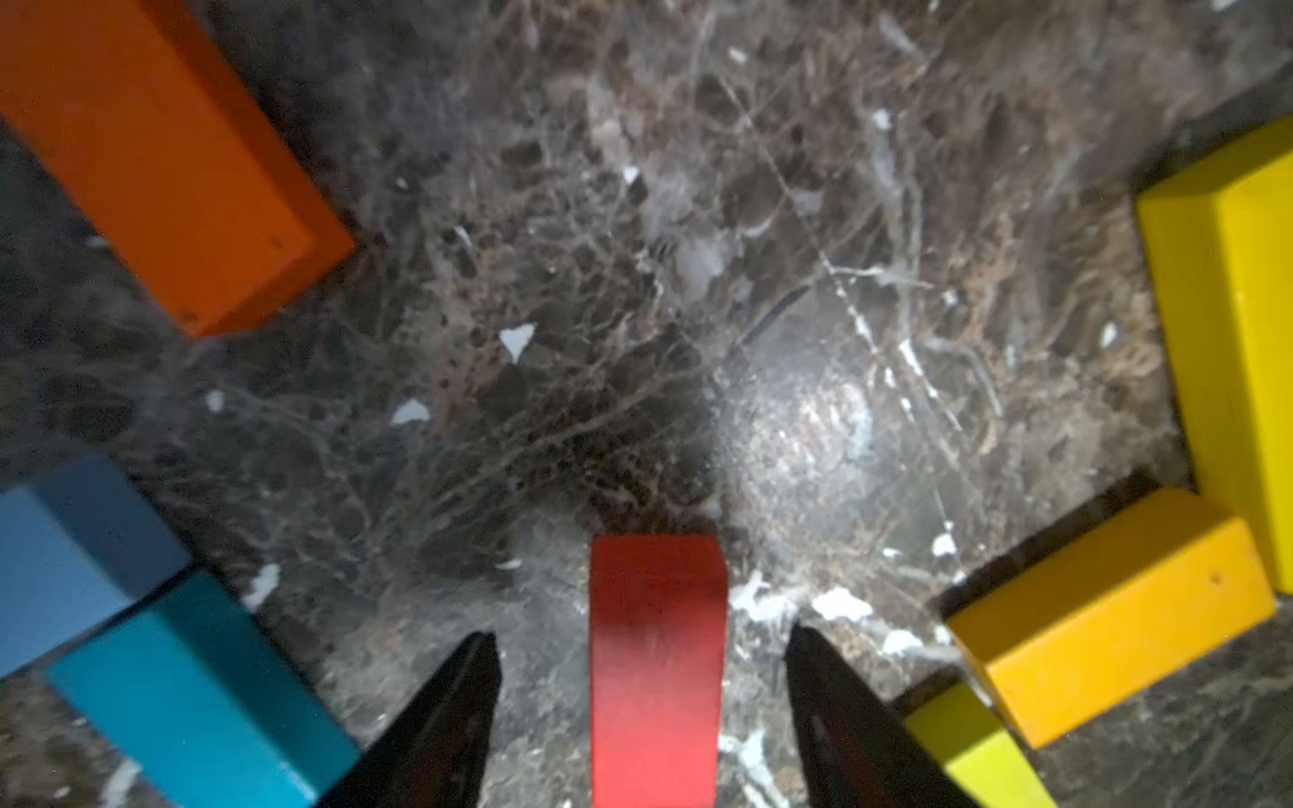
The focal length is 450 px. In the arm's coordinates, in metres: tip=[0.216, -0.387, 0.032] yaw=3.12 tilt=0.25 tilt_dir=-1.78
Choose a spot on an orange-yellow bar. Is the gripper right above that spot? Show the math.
Orange-yellow bar: pixel (1155, 587)
Going straight down, the gripper lands at: (632, 596)
Offset right in the picture ≈ 0.111 m
Offset up in the picture ≈ 0.010 m
Picture right, in the arm's axes = (cos(yaw), sin(yaw)) = (cos(3.12), sin(3.12)) = (-1.000, 0.022)
Picture up, in the arm's axes = (-sin(yaw), cos(yaw)) = (-0.022, -1.000)
Move = offset right · picture right + offset up · picture up = 0.111 · (-1.000, 0.022) + 0.010 · (-0.022, -1.000) = (-0.111, -0.008) m
Goal = tip + move = (0.216, -0.387) + (-0.111, -0.008) = (0.105, -0.395) m
Distance to move = √((-0.111)² + (-0.008)²) = 0.111 m
Lined up (within 0.02 m)? 0.111 ≥ 0.02, so no
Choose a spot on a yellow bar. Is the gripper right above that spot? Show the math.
Yellow bar: pixel (958, 730)
Going straight down, the gripper lands at: (632, 596)
Offset right in the picture ≈ 0.079 m
Offset up in the picture ≈ -0.030 m
Picture right, in the arm's axes = (cos(yaw), sin(yaw)) = (cos(3.12), sin(3.12)) = (-1.000, 0.022)
Picture up, in the arm's axes = (-sin(yaw), cos(yaw)) = (-0.022, -1.000)
Move = offset right · picture right + offset up · picture up = 0.079 · (-1.000, 0.022) + (-0.030) · (-0.022, -1.000) = (-0.078, 0.032) m
Goal = tip + move = (0.216, -0.387) + (-0.078, 0.032) = (0.138, -0.355) m
Distance to move = √((-0.078)² + 0.032²) = 0.084 m
Lined up (within 0.02 m)? 0.084 ≥ 0.02, so no
